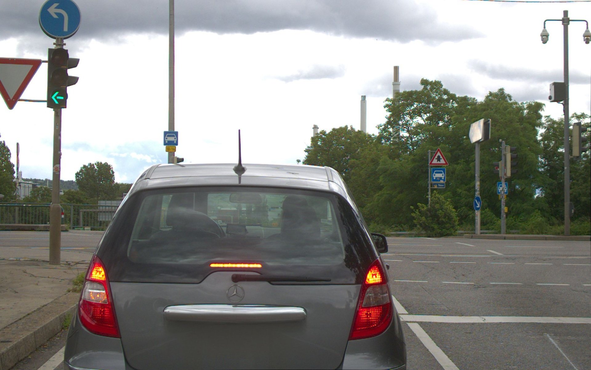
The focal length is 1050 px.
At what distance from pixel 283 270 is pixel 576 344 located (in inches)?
201

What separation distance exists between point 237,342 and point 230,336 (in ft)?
0.30

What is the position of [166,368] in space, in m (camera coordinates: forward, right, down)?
(5.06, -0.61, 0.89)

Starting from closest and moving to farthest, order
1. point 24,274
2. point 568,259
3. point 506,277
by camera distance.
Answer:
point 24,274
point 506,277
point 568,259

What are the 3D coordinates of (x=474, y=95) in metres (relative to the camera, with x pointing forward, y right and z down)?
(61.08, 10.46, -4.91)

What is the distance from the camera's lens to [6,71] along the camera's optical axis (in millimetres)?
15081

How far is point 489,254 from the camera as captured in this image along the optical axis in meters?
22.0

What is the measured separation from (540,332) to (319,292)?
5872 millimetres

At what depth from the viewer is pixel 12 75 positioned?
1510 cm

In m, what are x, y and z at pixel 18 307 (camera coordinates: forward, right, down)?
(10.51, -2.75, 1.25)

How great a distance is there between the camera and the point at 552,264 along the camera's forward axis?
19.5 m

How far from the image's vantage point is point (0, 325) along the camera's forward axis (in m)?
9.19

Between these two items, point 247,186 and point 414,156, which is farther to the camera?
point 414,156

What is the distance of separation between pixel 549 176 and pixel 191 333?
50.3 metres

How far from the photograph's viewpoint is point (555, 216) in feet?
171

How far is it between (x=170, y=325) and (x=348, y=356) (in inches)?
34.2

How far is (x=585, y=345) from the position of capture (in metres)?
9.76

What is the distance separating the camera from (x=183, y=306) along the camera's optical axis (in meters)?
5.08

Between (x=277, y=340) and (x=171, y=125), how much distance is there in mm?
38625

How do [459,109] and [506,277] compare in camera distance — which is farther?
[459,109]

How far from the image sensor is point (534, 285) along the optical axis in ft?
50.7

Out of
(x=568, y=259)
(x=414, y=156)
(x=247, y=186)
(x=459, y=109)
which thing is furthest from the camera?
(x=459, y=109)

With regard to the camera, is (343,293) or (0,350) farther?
(0,350)
